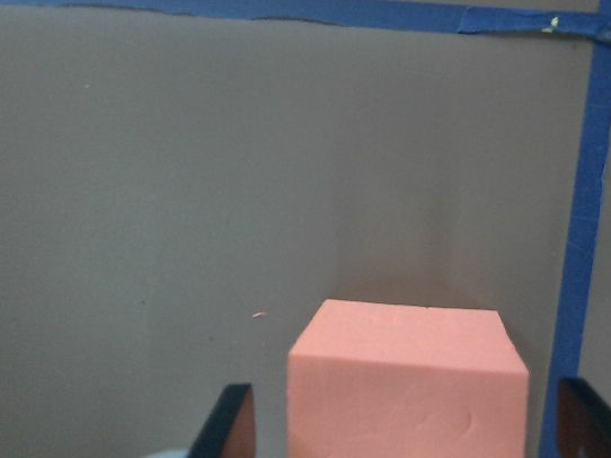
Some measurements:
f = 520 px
1. Is the orange block at a distance of less than 0.02 m from the tips of the gripper fingers? True or false?
false
